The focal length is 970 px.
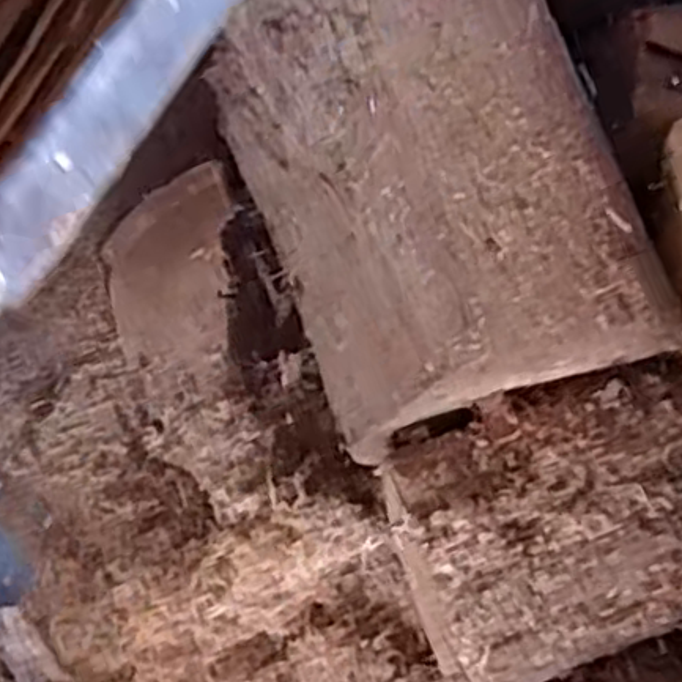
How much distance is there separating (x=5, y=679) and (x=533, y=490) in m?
0.64

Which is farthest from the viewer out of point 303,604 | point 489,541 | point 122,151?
point 303,604

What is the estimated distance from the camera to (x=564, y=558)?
91.4 centimetres

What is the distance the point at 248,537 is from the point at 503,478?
317 millimetres

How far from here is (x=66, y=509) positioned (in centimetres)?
117.4

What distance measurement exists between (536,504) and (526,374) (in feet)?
0.41

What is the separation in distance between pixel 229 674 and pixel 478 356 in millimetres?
483

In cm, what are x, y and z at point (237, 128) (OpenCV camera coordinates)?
(-12.7, -25.9, 118.4)

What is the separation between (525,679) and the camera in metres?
0.91

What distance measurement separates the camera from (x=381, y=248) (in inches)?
36.88

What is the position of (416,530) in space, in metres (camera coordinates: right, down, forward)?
(0.071, 0.180, 0.929)

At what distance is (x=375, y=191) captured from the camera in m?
0.93

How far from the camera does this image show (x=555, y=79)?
1.00 m

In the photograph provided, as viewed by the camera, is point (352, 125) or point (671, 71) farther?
point (671, 71)

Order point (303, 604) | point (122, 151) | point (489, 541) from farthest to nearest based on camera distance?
point (303, 604)
point (489, 541)
point (122, 151)

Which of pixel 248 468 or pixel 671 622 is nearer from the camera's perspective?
pixel 671 622

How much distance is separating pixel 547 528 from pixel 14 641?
24.29 inches

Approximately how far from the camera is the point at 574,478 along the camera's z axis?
0.94 m

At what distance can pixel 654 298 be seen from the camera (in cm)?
96.4

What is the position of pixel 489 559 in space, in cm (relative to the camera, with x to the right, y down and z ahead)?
(13.6, 20.3, 90.8)

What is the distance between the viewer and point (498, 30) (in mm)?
1012

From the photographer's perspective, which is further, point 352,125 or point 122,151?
point 352,125

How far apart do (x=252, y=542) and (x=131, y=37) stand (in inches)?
32.25
